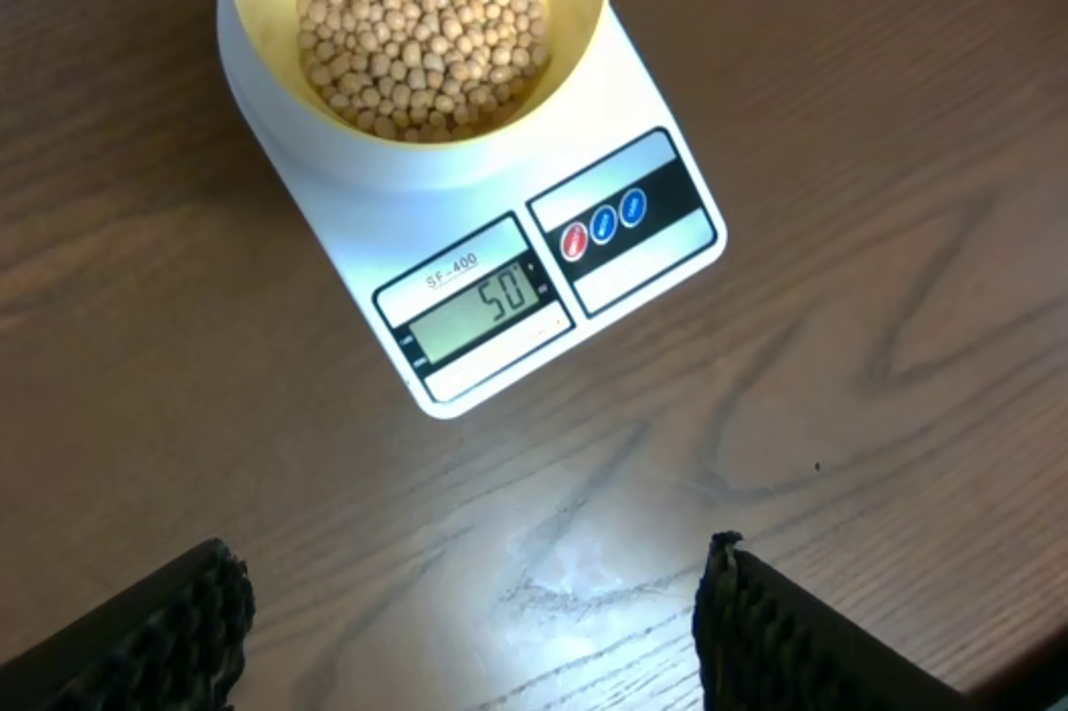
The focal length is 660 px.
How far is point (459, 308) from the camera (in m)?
0.27
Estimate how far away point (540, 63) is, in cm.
24.1
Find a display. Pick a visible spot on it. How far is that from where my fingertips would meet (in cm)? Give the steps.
Where the fingertips would meet: at (472, 588), depth ≈ 9.5 cm
Display: at (499, 296), depth ≈ 27.0 cm
Forward = object depth − fingertip depth = 27.0 − 9.5 = 17.5 cm
Right of the fingertips ≈ 0.9 cm
Down from the fingertips ≈ -5.8 cm
Distance = √(forward² + right² + down²) = √(17.5² + 0.9² + (-5.8)²) = 18.5 cm
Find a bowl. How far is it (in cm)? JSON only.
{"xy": [367, 161], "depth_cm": 21.8}
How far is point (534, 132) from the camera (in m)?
0.27
